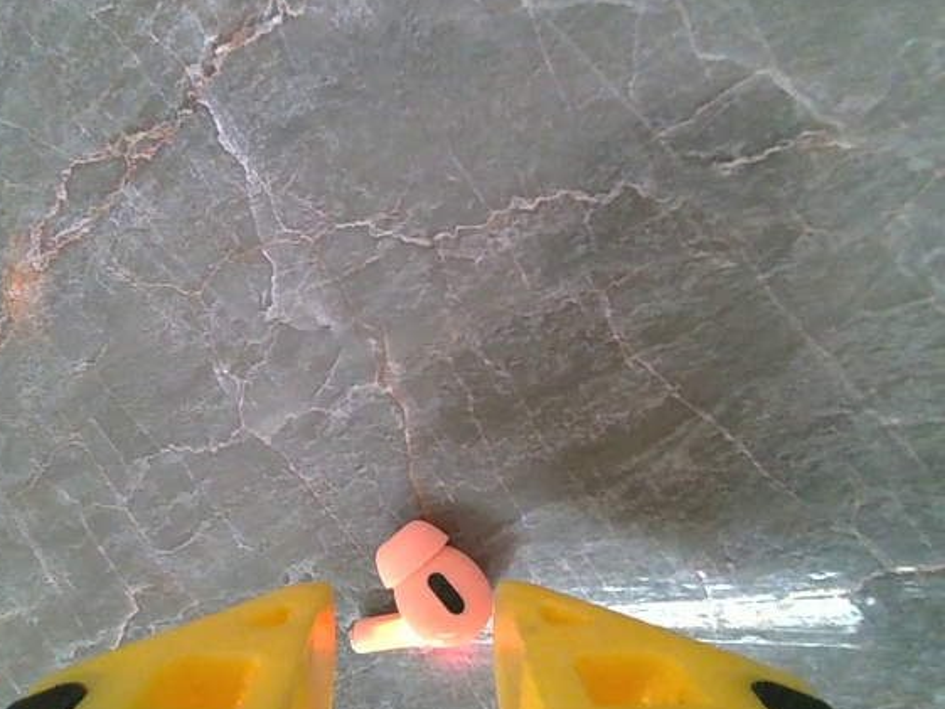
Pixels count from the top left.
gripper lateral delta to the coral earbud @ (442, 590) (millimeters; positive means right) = 4
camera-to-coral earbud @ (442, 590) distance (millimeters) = 109
